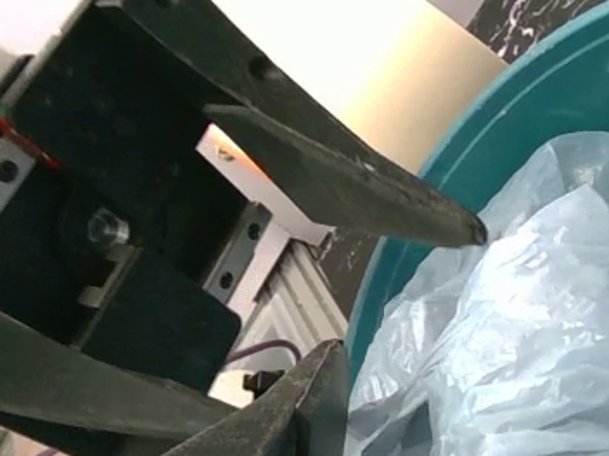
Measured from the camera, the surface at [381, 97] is 21.7 inches away.
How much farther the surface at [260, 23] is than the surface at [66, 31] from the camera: 14.6 inches.
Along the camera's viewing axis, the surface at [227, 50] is 8.7 inches out.
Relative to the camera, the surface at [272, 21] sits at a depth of 22.5 inches.
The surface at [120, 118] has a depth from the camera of 8.7 inches.
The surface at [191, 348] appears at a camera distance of 9.4 inches.
